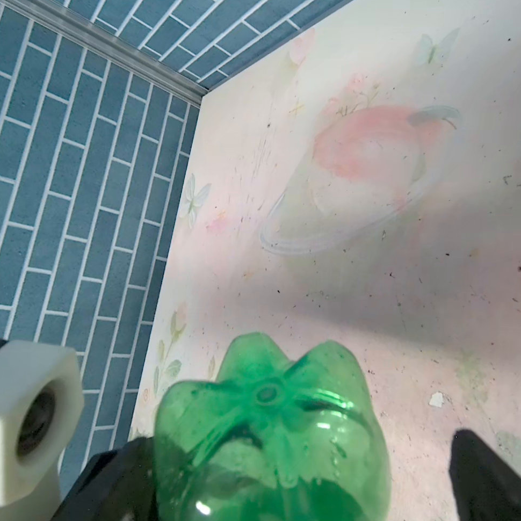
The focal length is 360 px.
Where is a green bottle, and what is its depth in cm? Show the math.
Location: (269, 444)
Opposite edges: (154, 441), (384, 441)
Size in pixels = 384 - 154 = 230 px
Real size ≈ 5.7 cm
Depth = focal length × real size / size in pixels = 360 × 5.7 / 230 = 8.9 cm
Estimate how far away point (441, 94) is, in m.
0.325
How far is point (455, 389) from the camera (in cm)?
26.2
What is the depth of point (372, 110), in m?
0.383
